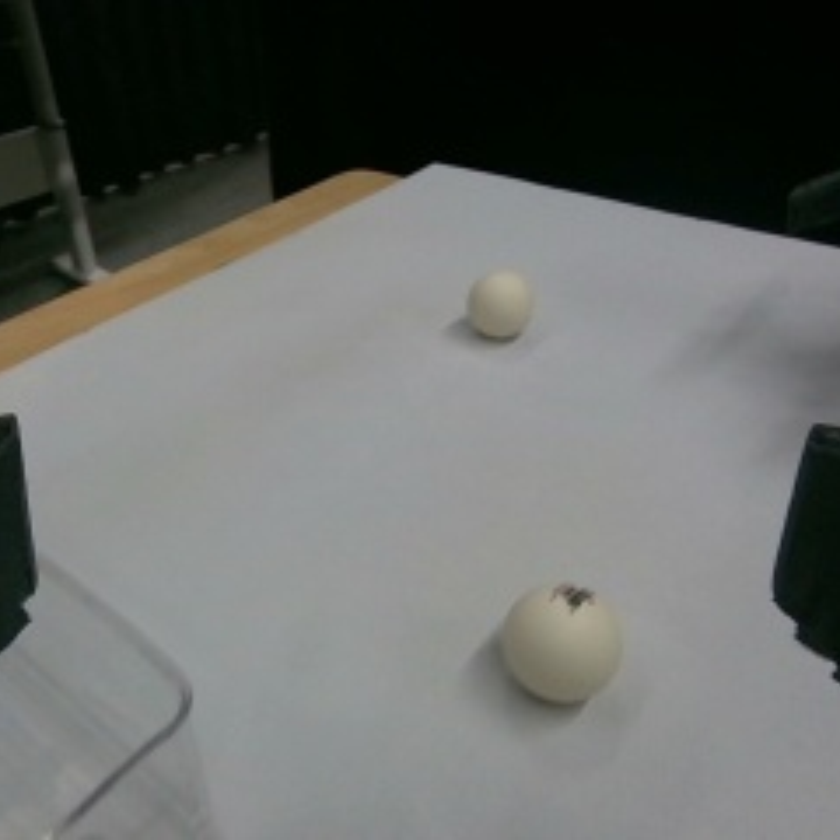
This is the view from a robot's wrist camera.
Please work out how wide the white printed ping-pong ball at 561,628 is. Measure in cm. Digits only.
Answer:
3.9
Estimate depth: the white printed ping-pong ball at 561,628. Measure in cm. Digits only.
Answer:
25.1
